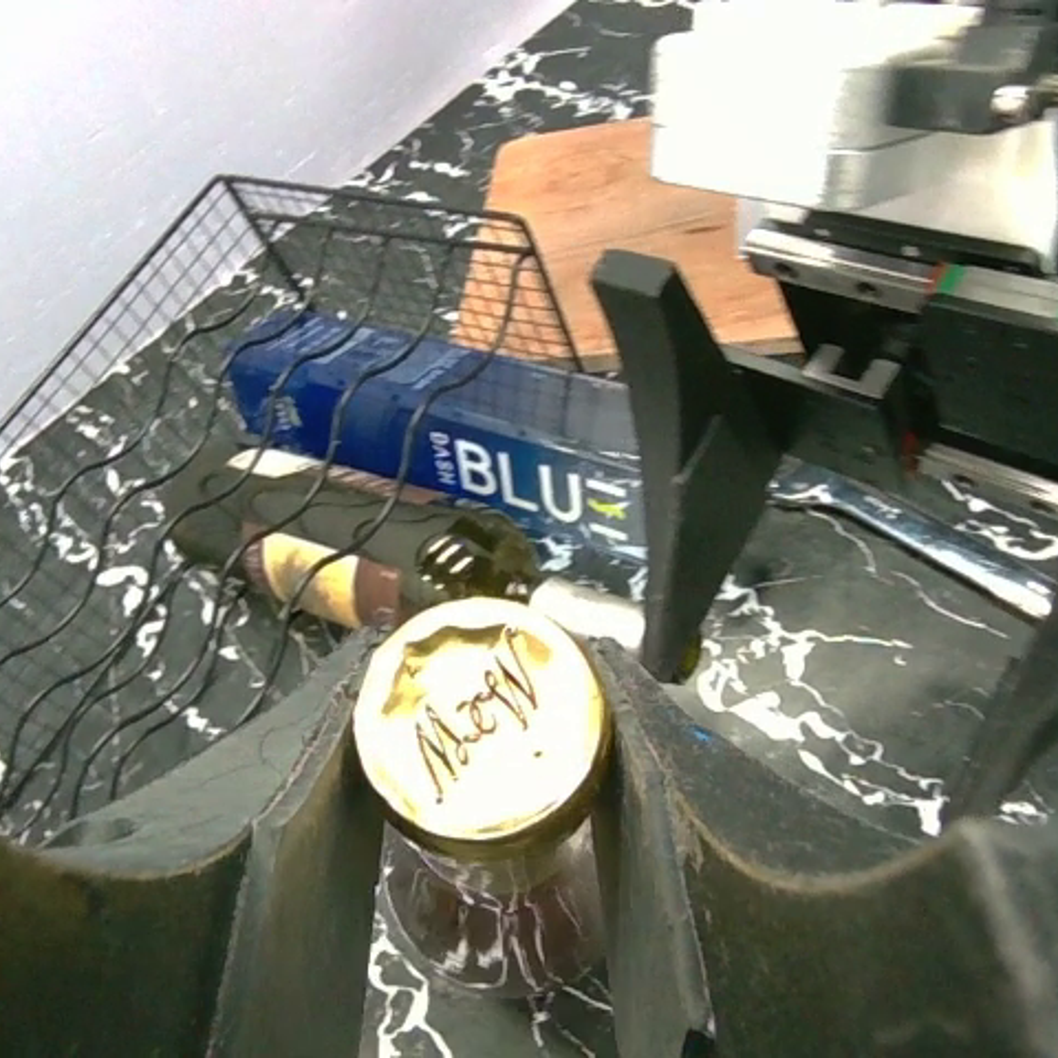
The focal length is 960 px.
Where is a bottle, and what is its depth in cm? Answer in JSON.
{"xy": [481, 710], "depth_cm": 11.3}
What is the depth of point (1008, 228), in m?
0.174
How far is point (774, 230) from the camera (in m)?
0.213
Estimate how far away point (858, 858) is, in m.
0.039
